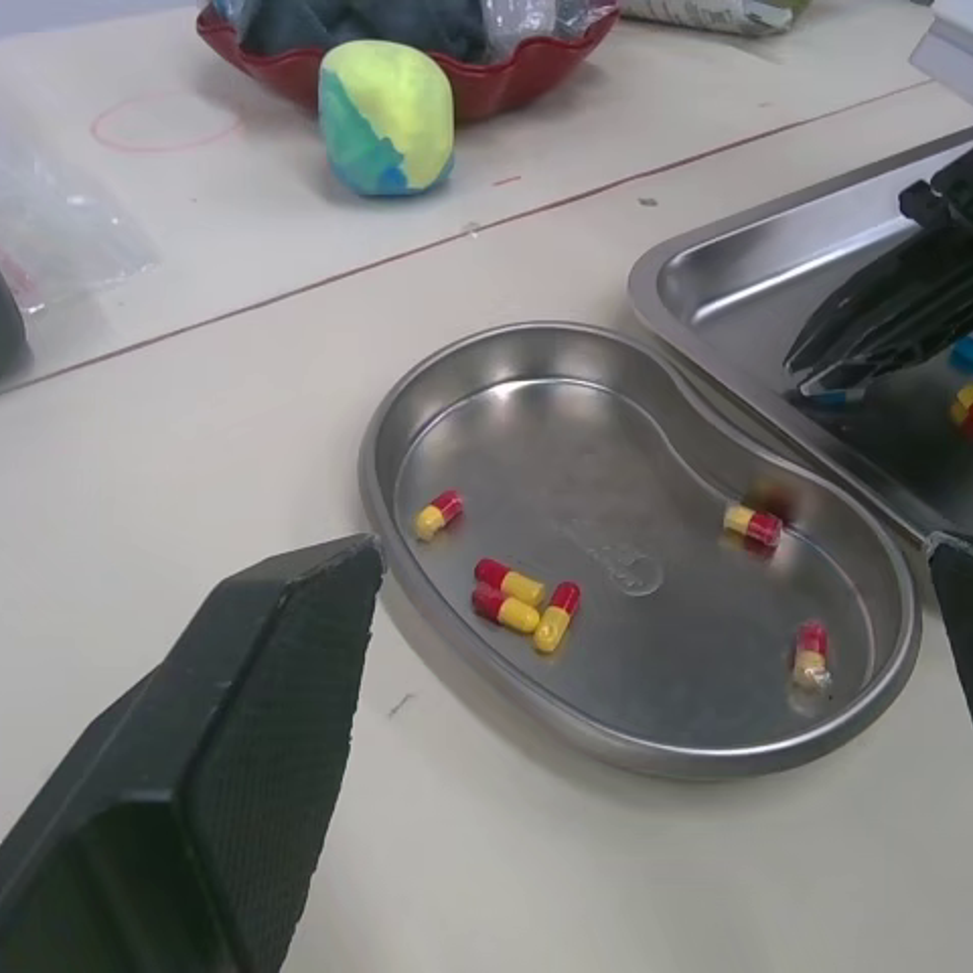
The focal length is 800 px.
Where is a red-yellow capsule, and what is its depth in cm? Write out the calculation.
Pixel: (566, 599)
Edges: (539, 651), (573, 584)
Size in pixels = sqrt((573 - 539)**2 + (651 - 584)**2) = 75 px
Physical size ~ 2.1 cm
Depth = focal length * physical size / size in pixels = 800 * 2.1 / 75 = 22.4 cm
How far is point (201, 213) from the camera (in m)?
0.379
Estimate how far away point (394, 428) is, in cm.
25.5
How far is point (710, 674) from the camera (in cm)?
21.4
